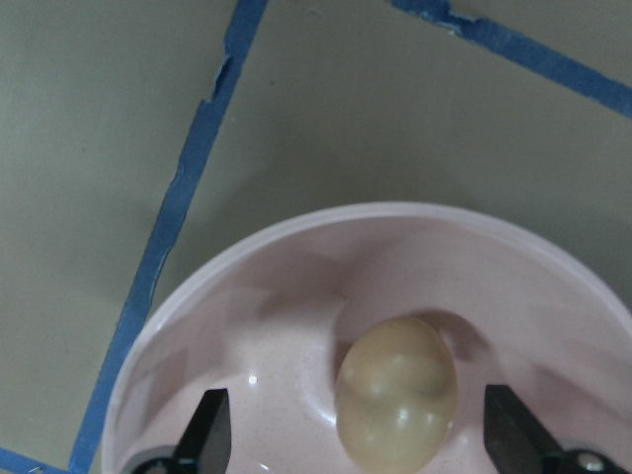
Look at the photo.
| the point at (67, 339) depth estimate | 186 millimeters |
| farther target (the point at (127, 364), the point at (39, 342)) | the point at (39, 342) |
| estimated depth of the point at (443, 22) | 165 millimeters |
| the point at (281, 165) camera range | 174 millimeters |
